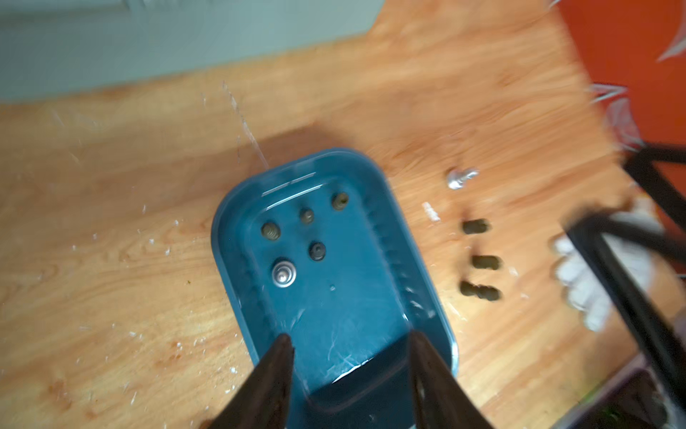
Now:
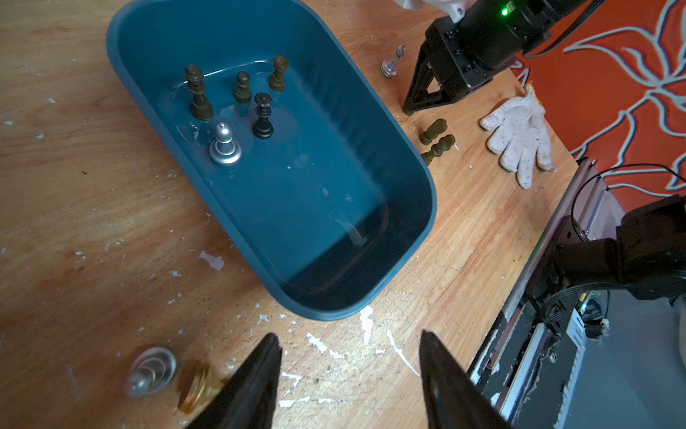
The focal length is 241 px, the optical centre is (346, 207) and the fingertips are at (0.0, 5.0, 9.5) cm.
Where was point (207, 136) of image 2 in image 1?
[272, 257]
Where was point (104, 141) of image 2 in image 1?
[203, 256]
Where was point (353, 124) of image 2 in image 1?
[397, 261]
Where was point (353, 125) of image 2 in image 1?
[397, 261]
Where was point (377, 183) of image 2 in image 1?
[407, 315]
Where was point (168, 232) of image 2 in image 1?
[233, 335]
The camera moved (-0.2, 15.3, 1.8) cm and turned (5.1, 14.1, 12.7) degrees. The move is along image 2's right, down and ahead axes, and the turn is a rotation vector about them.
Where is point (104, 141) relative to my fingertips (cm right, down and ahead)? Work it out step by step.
Match in image 1: (203, 256)
Lens distortion: small
Corrected for the turn = (203, 256) rotated by (-5.1, -14.1, -12.7) degrees = (123, 337)
Shift in y = 337 − 141 = 196 px
Pixels from centre = 337 − 207 = 130 px
Depth = (focal length × move down − pixels from centre × move ahead) ÷ shift = (241 × 15.3 − 130 × 1.8) ÷ 196 = (3687.3 − 234) ÷ 196 = 3453.3 ÷ 196 = 17.6 cm
Right of the camera ≈ -17.8 cm
Down from the camera ≈ -4.6 cm
From the fingertips = (right, down, depth) − fingertips = (-17.8, -4.6, 17.6) − (0.0, 5.0, 9.5) = (-17.8, -9.6, 8.1) cm
Would closing now pinch that exact spot? no
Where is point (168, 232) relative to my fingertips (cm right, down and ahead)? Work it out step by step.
Match in image 1: (233, 335)
Lens distortion: small
Corrected for the turn = (233, 335) rotated by (-5.1, -14.1, -12.7) degrees = (183, 422)
Shift in y = 422 − 232 = 190 px
Pixels from centre = 422 − 207 = 215 px
Depth = (focal length × move down − pixels from centre × move ahead) ÷ shift = (241 × 15.3 − 215 × 1.8) ÷ 190 = (3687.3 − 387) ÷ 190 = 3300.3 ÷ 190 = 17.4 cm
Right of the camera = (x − centre x) × depth ÷ focal length = (168 − 346) × 17.4 ÷ 241 = -12.9 cm
Down from the camera = (y − centre y) × depth ÷ focal length = (232 − 207) × 17.4 ÷ 241 = 1.8 cm
From the fingertips = (right, down, depth) − fingertips = (-12.9, 1.8, 17.4) − (0.0, 5.0, 9.5) = (-12.9, -3.2, 7.9) cm
Would closing now pinch that exact spot? no
